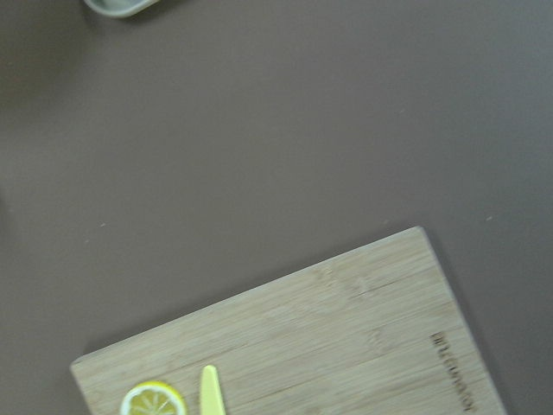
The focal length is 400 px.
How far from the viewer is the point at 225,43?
0.349 metres

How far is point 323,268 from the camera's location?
1.085 feet

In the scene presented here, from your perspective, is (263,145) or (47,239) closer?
(263,145)

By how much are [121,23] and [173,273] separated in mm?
228

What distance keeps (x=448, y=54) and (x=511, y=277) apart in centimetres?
19.2

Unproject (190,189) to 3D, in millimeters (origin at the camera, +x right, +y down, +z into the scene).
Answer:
(-77, -18, 357)

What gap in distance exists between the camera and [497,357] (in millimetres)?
333

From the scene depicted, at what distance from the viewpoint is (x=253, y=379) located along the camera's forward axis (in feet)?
1.110

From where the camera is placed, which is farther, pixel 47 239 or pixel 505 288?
pixel 47 239

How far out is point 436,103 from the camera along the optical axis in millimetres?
333

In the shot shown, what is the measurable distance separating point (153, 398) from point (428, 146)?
31.6 cm

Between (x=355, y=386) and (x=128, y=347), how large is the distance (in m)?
0.197

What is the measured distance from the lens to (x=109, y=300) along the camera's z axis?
14.47 inches

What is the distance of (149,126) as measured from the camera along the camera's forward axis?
35.9 centimetres

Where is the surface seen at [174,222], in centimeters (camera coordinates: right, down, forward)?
(-9.2, 1.1, 35.9)

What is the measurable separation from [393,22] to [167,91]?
202mm

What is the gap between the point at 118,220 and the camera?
14.35 inches

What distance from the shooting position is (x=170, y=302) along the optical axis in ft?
1.186

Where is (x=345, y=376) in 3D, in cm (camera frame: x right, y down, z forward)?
(5.6, 13.7, 33.0)

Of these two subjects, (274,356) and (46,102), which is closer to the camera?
(274,356)

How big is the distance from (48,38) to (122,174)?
5.61 inches
